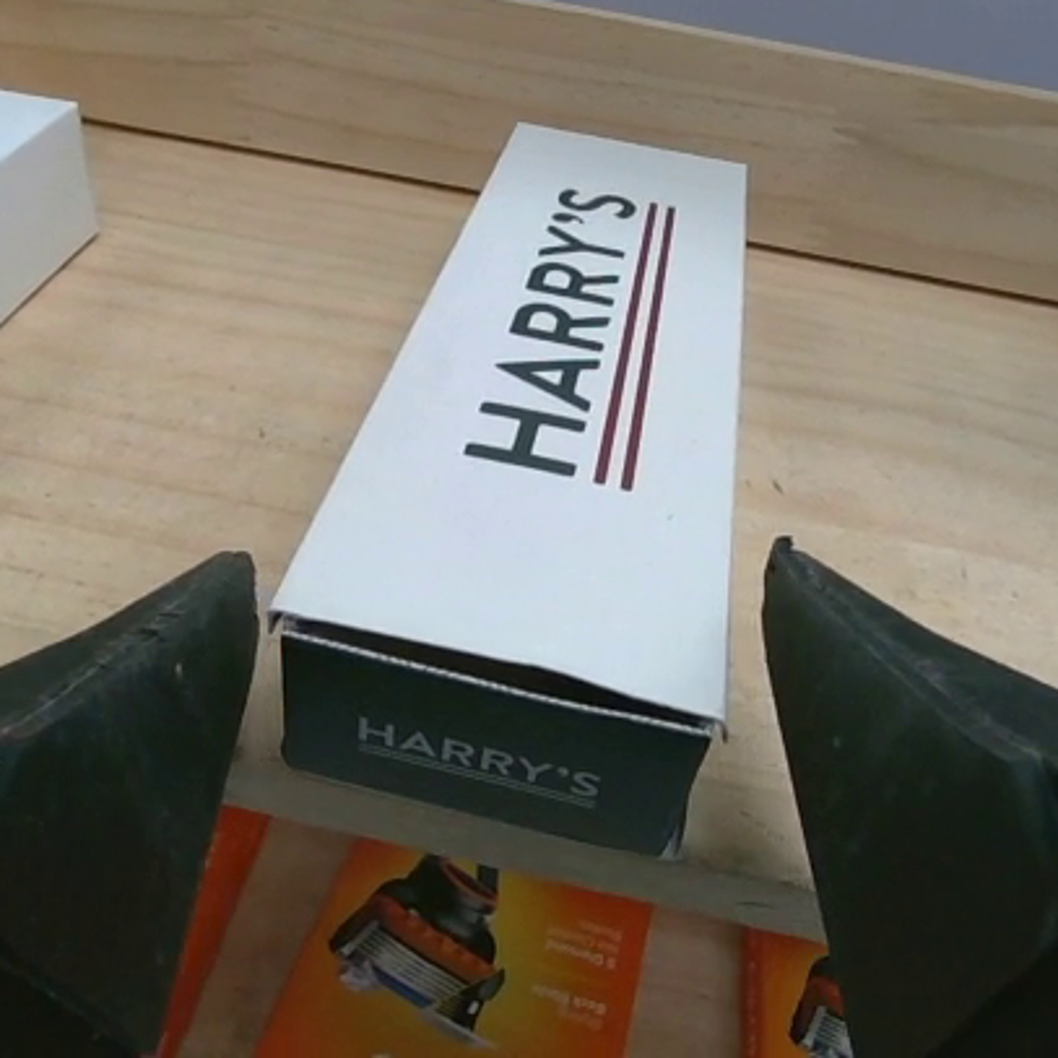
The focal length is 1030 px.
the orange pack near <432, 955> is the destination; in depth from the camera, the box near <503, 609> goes farther
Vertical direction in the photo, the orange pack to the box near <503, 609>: up.
